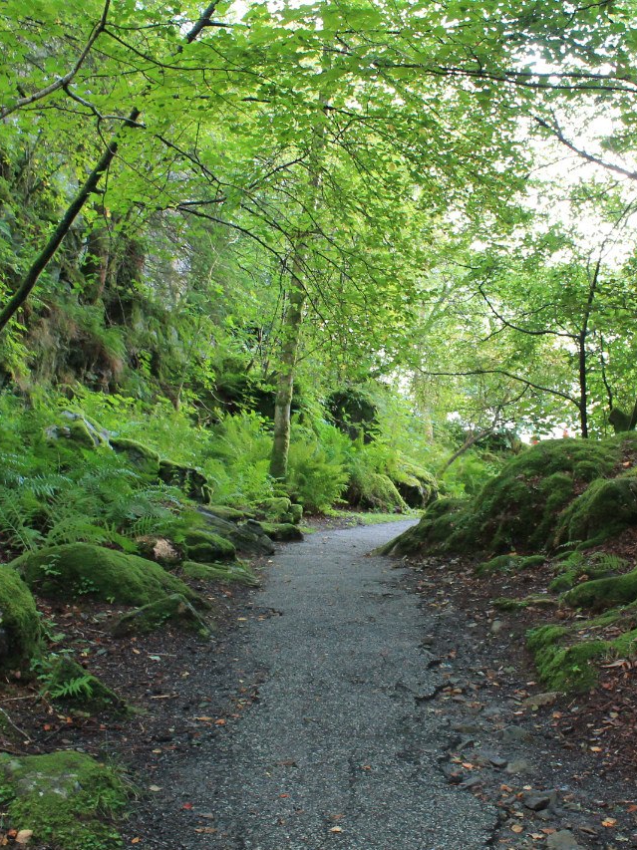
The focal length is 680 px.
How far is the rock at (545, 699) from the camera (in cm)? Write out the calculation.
Edges: (522, 703), (563, 695)
Actual size ~ 31.4 cm
Size in the image = sqrt((563 - 522)**2 + (703 - 695)**2) = 42 px
Distance from the camera = focal length * actual size / size in the image = 680 * 31.4 / 42 = 508.4 cm
